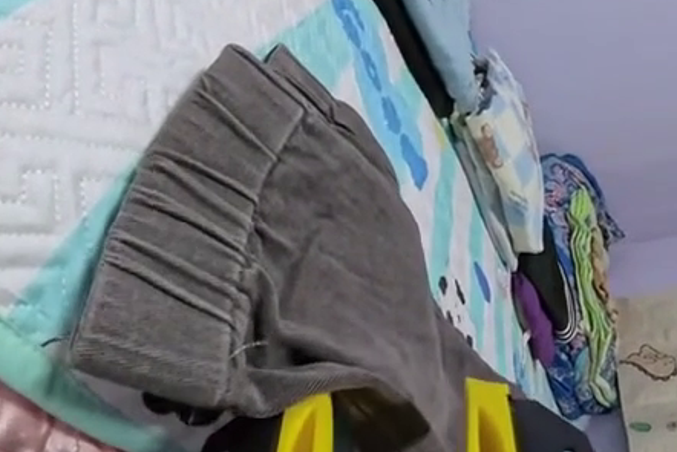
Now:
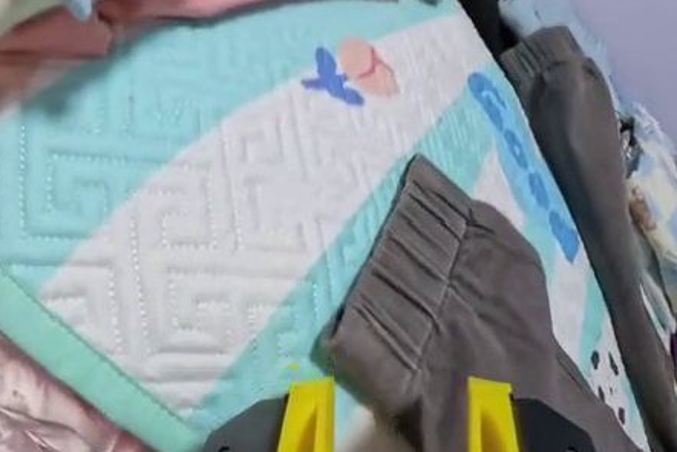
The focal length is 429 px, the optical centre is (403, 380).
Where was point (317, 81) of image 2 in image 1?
out of view
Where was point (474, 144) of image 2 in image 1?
[331, 56]
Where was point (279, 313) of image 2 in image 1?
[113, 189]
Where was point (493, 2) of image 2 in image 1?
out of view
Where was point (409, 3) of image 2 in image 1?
out of view
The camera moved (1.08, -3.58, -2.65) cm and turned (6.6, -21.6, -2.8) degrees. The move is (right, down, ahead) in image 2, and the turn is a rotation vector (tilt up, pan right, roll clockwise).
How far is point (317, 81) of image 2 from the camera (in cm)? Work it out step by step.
Match in image 1: out of view, so can't triangulate
Depth ~ 27.1 cm
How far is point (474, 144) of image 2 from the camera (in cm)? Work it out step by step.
Match in image 1: (331, 56)
Lens distortion: too large to triangulate
Depth ~ 45.1 cm
